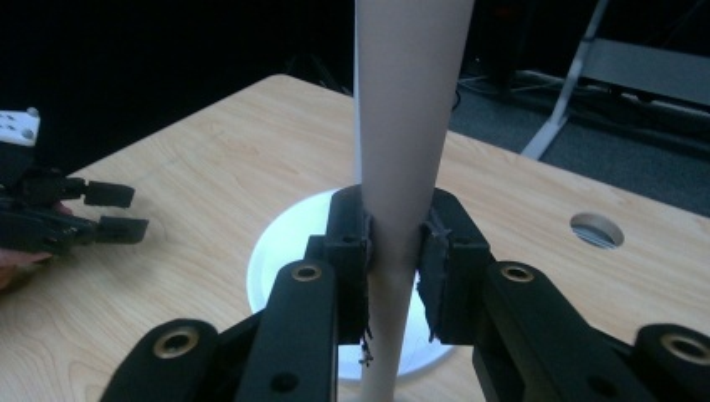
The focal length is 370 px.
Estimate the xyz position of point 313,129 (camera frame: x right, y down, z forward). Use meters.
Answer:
(-0.059, -0.102, 0.528)

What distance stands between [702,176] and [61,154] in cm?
232.7

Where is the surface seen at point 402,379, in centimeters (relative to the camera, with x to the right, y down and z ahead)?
(3.6, 13.2, 26.8)

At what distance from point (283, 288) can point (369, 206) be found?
29 mm

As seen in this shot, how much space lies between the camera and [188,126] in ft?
1.78

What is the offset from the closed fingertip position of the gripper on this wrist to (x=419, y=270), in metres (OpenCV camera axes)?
(0.008, 0.011, -0.019)

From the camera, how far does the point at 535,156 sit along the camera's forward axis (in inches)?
56.26

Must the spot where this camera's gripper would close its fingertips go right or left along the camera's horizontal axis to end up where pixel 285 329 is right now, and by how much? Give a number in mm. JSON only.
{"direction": "left", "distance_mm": 20}

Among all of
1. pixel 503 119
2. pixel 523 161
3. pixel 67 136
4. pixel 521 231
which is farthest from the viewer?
pixel 503 119

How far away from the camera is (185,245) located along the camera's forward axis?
370 millimetres

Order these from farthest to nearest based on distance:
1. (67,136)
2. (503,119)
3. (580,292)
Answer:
(503,119), (67,136), (580,292)

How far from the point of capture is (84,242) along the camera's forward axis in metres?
0.30

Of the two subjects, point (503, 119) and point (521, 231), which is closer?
point (521, 231)

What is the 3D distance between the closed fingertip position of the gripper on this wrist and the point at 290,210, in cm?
28.6

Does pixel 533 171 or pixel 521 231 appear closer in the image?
pixel 521 231

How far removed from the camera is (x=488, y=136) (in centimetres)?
161.2

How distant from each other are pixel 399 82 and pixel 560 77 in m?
2.27

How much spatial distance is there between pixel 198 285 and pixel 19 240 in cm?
13.4

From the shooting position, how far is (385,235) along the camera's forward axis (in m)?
0.09

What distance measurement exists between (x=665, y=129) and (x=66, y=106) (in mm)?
2378

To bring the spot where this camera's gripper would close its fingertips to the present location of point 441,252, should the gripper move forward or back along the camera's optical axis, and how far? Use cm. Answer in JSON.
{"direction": "back", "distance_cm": 3.5}

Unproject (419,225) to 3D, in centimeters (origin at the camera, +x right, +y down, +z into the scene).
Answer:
(1.5, 0.6, 8.7)

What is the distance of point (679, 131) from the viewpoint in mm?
1607

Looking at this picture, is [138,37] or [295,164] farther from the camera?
[138,37]

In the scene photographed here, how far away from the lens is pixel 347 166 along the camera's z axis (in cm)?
46.3

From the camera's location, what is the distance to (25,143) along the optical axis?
0.27 metres
